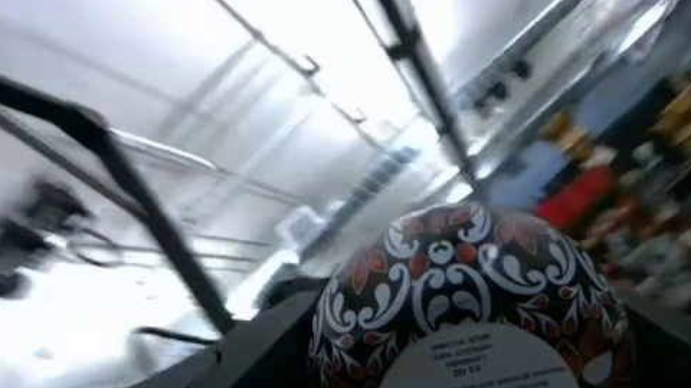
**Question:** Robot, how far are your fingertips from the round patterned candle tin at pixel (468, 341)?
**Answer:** About 3.5 cm

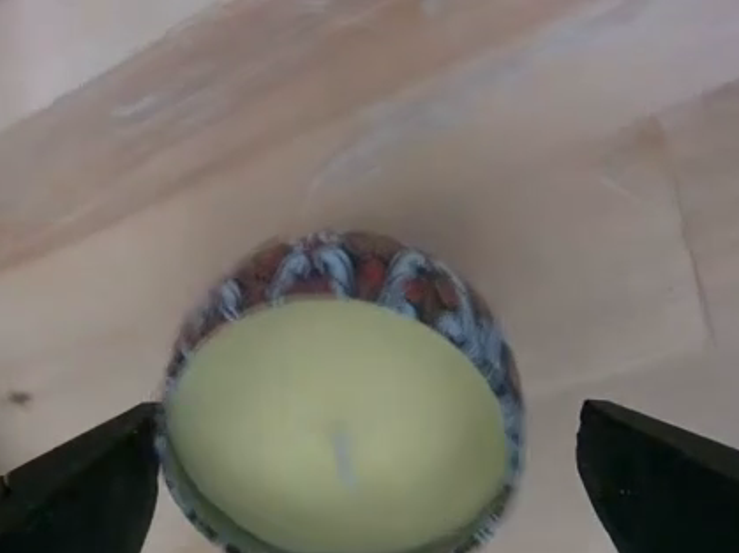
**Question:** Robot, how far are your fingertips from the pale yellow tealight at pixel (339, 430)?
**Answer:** About 1.6 cm

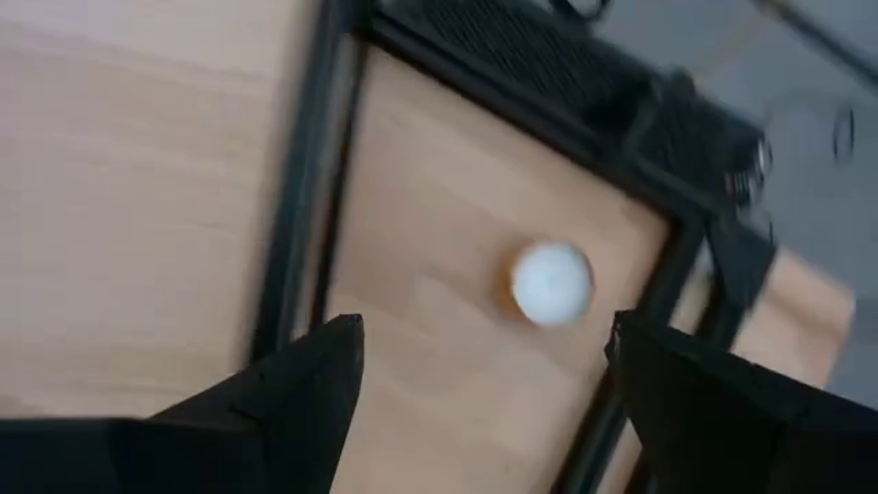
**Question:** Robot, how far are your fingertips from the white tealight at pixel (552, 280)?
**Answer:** About 19.1 cm

